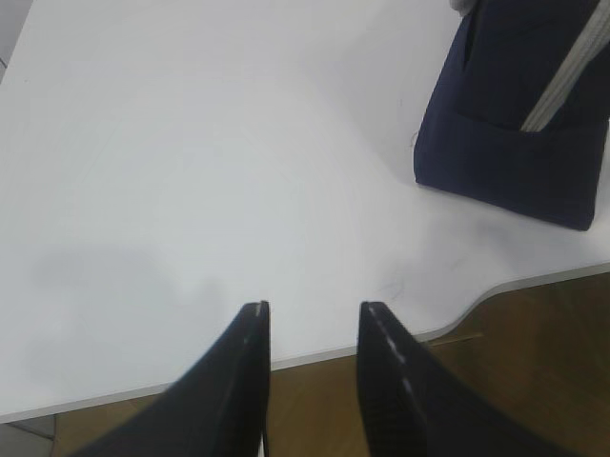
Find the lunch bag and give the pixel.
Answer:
(519, 125)

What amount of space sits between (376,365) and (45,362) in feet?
1.243

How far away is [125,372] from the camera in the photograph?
0.371m

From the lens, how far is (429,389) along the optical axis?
78mm

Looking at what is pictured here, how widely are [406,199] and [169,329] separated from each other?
23.2 cm

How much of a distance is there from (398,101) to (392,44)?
91 millimetres

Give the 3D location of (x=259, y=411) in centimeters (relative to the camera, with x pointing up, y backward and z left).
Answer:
(-4.4, -10.4, 1.0)

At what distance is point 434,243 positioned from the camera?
39.4 cm

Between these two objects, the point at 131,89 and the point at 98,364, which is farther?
the point at 131,89

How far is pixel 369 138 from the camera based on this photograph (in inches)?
18.42

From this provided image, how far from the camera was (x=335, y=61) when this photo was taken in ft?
1.765

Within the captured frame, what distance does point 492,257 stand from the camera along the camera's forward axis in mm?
379

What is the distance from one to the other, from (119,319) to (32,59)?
0.419 meters

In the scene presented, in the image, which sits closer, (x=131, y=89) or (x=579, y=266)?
(x=579, y=266)

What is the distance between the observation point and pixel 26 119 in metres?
0.555

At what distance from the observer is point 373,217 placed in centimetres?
41.6

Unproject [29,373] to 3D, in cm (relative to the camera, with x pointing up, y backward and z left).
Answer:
(-13.0, -38.2, 22.3)
